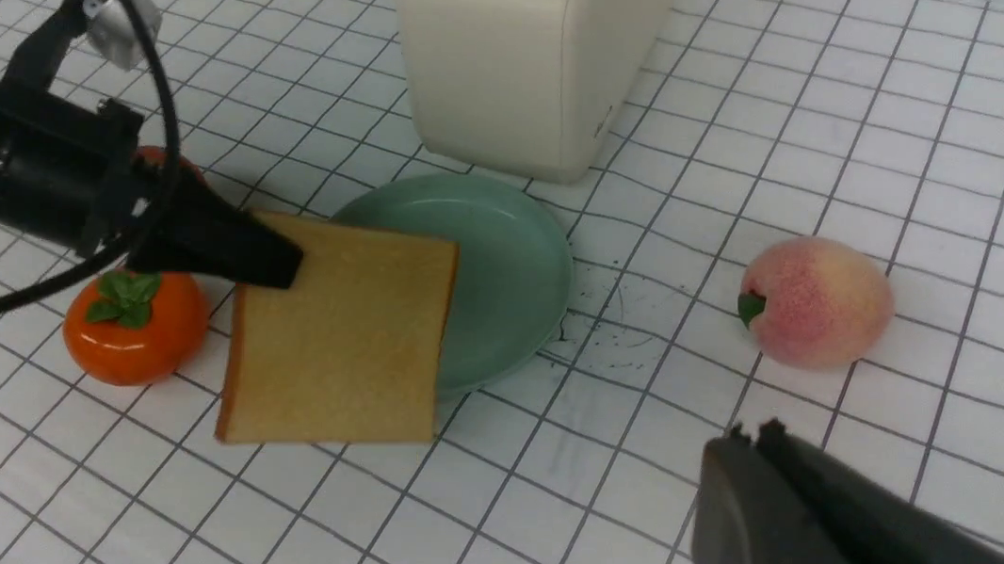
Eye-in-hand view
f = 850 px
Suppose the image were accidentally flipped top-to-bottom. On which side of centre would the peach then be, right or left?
right
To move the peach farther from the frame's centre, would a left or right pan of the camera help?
left
